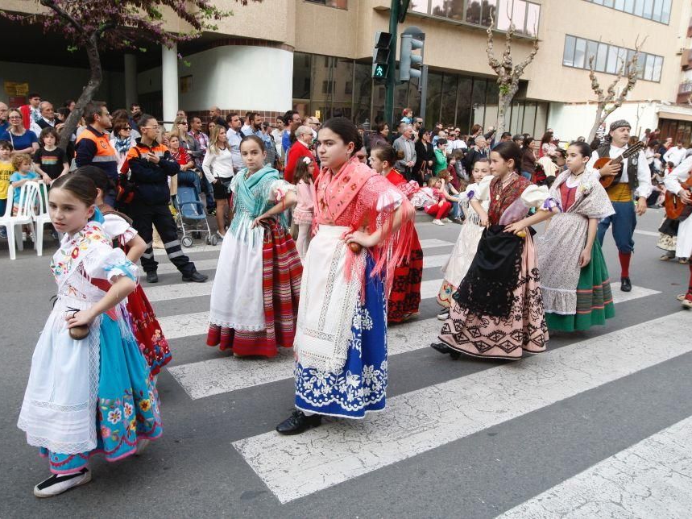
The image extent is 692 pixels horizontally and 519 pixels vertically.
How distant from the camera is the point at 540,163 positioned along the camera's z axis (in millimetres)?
11174

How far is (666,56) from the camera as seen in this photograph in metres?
32.0

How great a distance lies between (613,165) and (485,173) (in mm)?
1882

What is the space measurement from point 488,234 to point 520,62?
22442mm

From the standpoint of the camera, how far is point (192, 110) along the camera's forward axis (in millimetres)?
18534

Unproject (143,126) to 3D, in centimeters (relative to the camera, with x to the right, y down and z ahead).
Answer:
(-221, -145, 623)

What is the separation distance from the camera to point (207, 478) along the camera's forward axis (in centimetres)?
297

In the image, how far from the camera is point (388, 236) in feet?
10.8

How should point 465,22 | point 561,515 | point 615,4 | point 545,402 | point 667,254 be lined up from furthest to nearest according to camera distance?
point 615,4
point 465,22
point 667,254
point 545,402
point 561,515

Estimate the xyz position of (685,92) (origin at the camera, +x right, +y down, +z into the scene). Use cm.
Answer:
(3149, -1551, 5279)

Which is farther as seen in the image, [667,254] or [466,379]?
[667,254]

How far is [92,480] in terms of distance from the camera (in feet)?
9.63

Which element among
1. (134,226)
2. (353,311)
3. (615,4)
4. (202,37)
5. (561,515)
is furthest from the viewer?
(615,4)

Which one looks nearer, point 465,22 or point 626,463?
point 626,463

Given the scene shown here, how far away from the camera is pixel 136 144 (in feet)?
21.0

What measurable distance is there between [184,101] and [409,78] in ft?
35.5

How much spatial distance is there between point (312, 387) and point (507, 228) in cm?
212

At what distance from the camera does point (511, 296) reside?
14.8 ft

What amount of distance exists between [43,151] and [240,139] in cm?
358

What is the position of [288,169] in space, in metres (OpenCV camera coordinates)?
(-0.66, -1.04, 6.58)

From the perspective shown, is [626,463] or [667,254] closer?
[626,463]

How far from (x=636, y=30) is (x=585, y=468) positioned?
32990 millimetres

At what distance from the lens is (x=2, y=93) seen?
2419 cm
